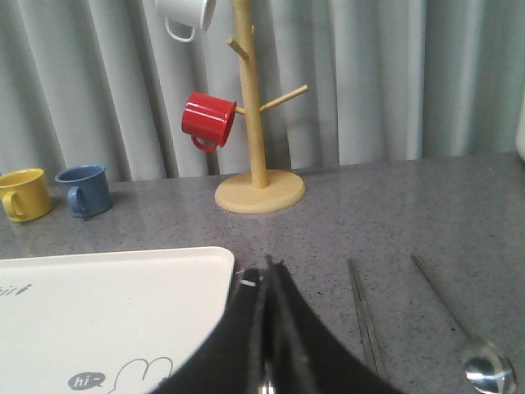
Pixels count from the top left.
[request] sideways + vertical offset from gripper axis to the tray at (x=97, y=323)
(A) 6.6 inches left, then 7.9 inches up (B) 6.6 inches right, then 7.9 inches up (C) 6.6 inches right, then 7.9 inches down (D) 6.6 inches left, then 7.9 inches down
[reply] D
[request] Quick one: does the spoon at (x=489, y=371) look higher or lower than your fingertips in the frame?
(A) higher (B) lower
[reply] B
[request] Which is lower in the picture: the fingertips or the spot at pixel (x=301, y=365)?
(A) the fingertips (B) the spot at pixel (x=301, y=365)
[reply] B
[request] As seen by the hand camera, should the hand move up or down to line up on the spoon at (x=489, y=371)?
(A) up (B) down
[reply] B
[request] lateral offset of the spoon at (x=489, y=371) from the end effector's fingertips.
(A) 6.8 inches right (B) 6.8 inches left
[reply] A
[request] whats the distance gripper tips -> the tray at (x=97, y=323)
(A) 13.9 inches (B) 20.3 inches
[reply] A
